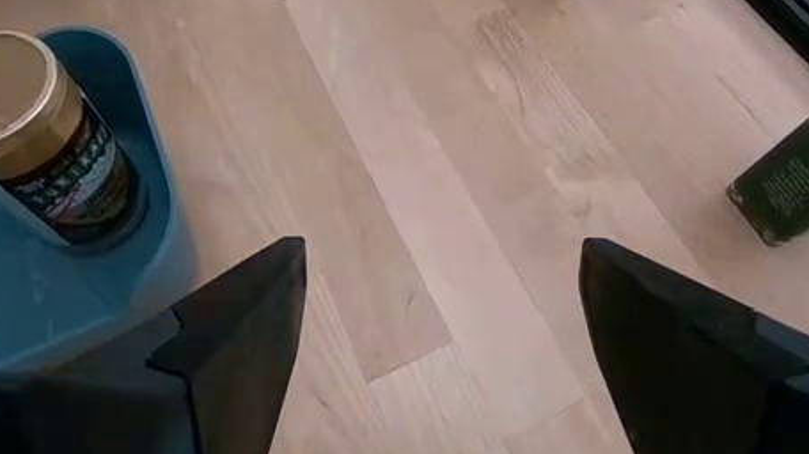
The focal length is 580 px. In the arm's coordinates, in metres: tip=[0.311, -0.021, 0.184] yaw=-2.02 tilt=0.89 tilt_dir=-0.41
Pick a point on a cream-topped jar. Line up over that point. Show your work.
Cream-topped jar: pixel (4, 130)
Going straight down, the gripper lands at: (428, 401)
Offset right in the picture ≈ -0.159 m
Offset up in the picture ≈ 0.078 m
Picture right, in the arm's axes = (cos(yaw), sin(yaw)) = (cos(-2.02), sin(-2.02)) = (-0.434, -0.901)
Picture up, in the arm's axes = (-sin(yaw), cos(yaw)) = (0.901, -0.434)
Move = offset right · picture right + offset up · picture up = -0.159 · (-0.434, -0.901) + 0.078 · (0.901, -0.434) = (0.139, 0.109) m
Goal = tip + move = (0.311, -0.021) + (0.139, 0.109) = (0.450, 0.088) m
Distance to move = √(0.139² + 0.109²) = 0.177 m
Lined up to begin with (within 0.02 m)? 0.177 ≥ 0.02, so no
